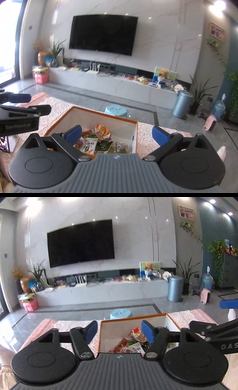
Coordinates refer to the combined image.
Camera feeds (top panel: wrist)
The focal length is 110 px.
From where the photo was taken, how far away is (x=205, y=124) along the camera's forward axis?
1.358m

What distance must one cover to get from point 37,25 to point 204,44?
3.550m

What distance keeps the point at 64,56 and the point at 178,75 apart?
220.4cm

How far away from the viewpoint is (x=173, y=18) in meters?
1.303

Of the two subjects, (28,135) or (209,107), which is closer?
(28,135)

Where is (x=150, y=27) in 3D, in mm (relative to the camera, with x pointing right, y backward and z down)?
(523, -1465, -1191)

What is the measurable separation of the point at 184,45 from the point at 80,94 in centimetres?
193.0

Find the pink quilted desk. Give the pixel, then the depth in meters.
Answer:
[59, 107], 0.614 meters

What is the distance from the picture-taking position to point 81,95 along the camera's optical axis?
66.83 inches

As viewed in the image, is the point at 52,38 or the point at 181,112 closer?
the point at 181,112

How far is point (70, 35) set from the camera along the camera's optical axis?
164.7 cm

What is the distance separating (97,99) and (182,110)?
1.310 metres

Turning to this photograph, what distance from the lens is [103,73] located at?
6.082ft

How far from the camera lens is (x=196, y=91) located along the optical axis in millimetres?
1579

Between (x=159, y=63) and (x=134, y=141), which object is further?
(x=159, y=63)

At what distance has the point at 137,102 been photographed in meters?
1.783

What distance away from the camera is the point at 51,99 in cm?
66.7

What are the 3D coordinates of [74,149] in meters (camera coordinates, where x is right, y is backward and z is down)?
(-0.030, -0.066, 0.033)
